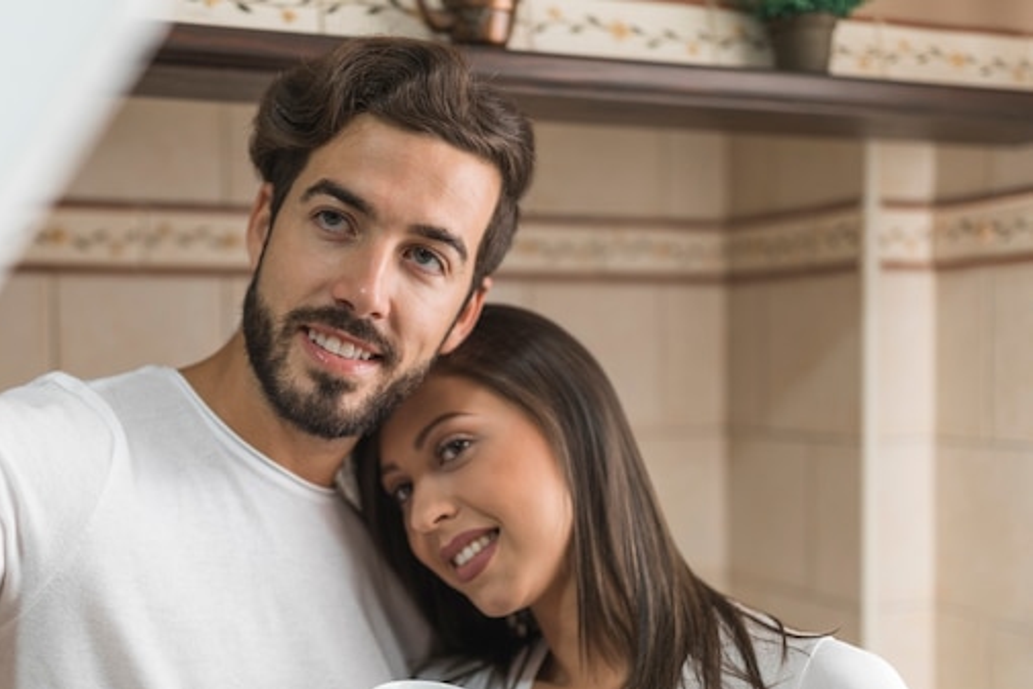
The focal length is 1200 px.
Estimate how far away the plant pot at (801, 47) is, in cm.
156.8
